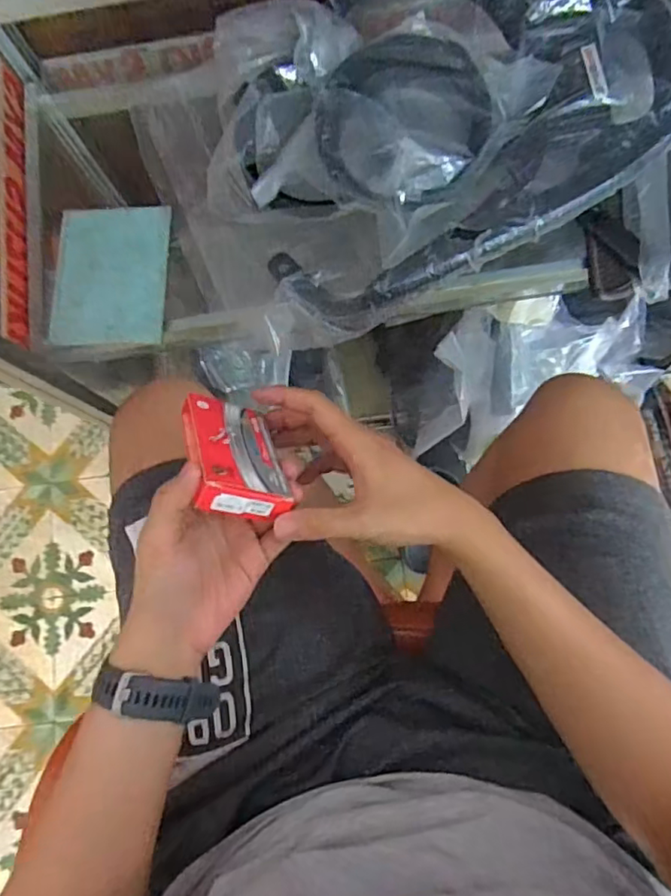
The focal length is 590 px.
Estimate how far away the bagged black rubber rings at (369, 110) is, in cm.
55.3
